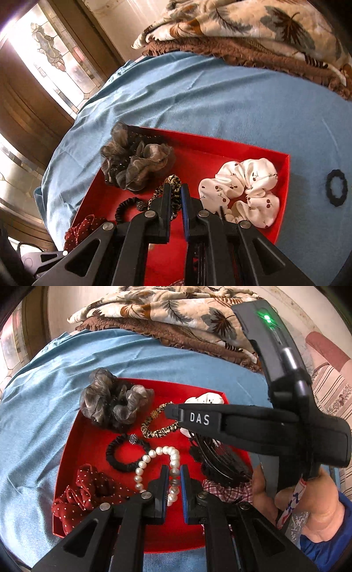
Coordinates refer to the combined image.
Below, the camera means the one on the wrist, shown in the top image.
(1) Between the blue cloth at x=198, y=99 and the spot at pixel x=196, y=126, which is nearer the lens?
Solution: the spot at pixel x=196, y=126
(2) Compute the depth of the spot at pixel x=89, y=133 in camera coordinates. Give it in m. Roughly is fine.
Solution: 0.34m
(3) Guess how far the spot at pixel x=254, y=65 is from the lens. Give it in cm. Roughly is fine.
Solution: 26cm
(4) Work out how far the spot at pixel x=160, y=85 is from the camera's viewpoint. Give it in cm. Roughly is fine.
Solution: 32cm
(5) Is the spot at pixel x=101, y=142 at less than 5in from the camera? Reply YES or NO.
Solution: NO
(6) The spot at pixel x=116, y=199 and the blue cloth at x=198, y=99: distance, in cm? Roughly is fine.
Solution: 23cm
